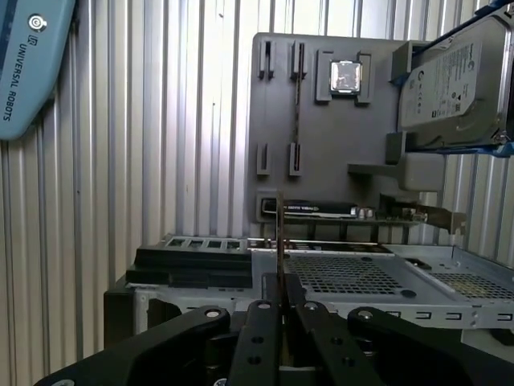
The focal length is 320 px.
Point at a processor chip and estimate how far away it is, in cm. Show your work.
Position in the image: (345, 71)
Opposite edges: (345, 60), (345, 93)
Size in pixels = 93 - 60 = 33 px
Physical size ≈ 3.5 cm
Distance from the camera = focal length * physical size / size in pixels = 320 * 3.5 / 33 = 33.9 cm
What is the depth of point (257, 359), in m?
0.082
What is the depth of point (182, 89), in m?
0.361
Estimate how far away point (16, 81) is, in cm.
32.0
